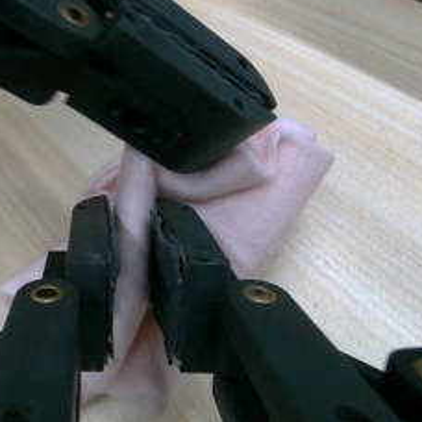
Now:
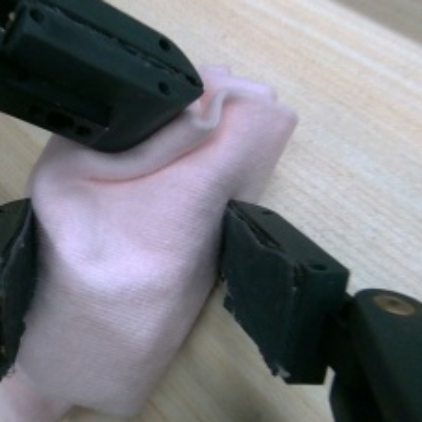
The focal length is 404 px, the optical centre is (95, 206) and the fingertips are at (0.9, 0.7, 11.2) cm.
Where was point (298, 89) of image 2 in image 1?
[324, 141]
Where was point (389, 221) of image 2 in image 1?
[410, 261]
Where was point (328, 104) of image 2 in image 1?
[352, 155]
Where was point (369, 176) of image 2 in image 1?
[391, 220]
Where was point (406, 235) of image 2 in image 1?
out of view
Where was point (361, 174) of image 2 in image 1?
[384, 218]
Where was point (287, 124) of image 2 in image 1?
[326, 168]
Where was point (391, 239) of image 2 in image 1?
[412, 278]
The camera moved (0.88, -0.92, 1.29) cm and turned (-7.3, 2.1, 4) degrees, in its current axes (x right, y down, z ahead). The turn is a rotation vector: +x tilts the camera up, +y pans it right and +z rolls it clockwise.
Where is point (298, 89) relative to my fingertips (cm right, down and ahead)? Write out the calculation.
In image 1: (324, 141)
Lens distortion: small
With the camera's turn undone = (324, 141) rotated by (7.3, -2.1, -4) degrees = (305, 73)
Parallax in y = 73 - 89 = -16 px
Pixels from centre = 73 - 206 = -133 px
Depth = (focal length * move down - pixels from centre * move ahead) / parallax = (404 * (-0.92) - (-133) * 1.29) / (-16) = (-371.68 - (-171.57)) / (-16) = -200.11 / (-16) = 12.5 cm
Right of the camera = (x - centre x) * depth / focal length = (298 - 95) * 12.5 / 404 = 6.3 cm
Down from the camera = (y - centre y) * depth / focal length = (89 - 206) * 12.5 / 404 = -3.6 cm
From the fingertips = (right, down, depth) - fingertips = (6.3, -3.6, 12.5) - (0.9, 0.7, 11.2) = (5.4, -4.3, 1.3) cm
Between the fingers? no
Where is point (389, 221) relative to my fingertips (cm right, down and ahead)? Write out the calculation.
In image 1: (410, 261)
Lens distortion: small
With the camera's turn undone = (410, 261) rotated by (7.3, -2.1, -4) degrees = (386, 188)
Parallax in y = 188 - 221 = -33 px
Pixels from centre = 188 - 206 = -18 px
Depth = (focal length * move down - pixels from centre * move ahead) / parallax = (404 * (-0.92) - (-18) * 1.29) / (-33) = (-371.68 - (-23.22)) / (-33) = -348.46 / (-33) = 10.6 cm
Right of the camera = (x - centre x) * depth / focal length = (389 - 95) * 10.6 / 404 = 7.7 cm
Down from the camera = (y - centre y) * depth / focal length = (221 - 206) * 10.6 / 404 = 0.4 cm
From the fingertips = (right, down, depth) - fingertips = (7.7, 0.4, 10.6) - (0.9, 0.7, 11.2) = (6.8, -0.3, -0.6) cm
Between the fingers? no
